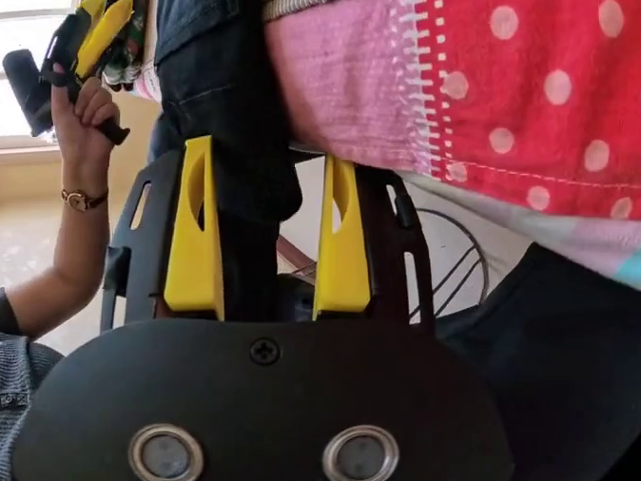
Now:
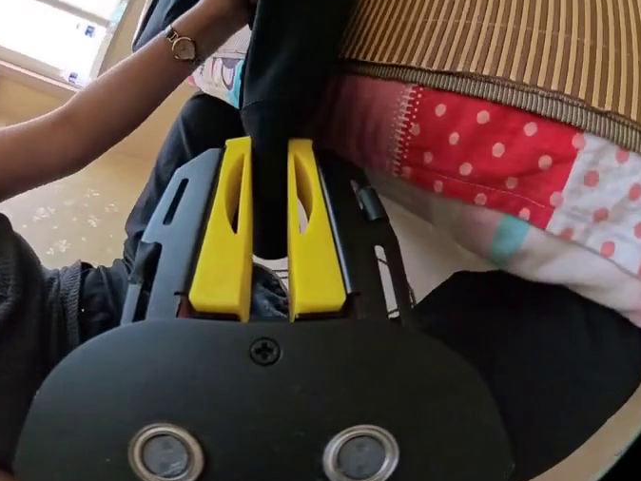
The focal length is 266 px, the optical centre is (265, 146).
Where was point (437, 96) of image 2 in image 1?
out of view
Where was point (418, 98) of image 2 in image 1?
[441, 10]
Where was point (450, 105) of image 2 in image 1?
[526, 5]
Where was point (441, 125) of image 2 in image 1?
[519, 59]
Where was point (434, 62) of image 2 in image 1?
out of view
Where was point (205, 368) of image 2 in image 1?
on the gripper
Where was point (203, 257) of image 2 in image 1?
moved
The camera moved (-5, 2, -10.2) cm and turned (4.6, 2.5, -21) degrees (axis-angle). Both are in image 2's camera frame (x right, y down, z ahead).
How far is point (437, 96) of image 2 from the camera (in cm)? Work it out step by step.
In image 1: out of view, so can't triangulate
Estimated depth ≈ 15.3 cm
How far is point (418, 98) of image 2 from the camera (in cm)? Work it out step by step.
In image 1: (441, 10)
Lens distortion: too large to triangulate
Estimated depth ≈ 16.5 cm
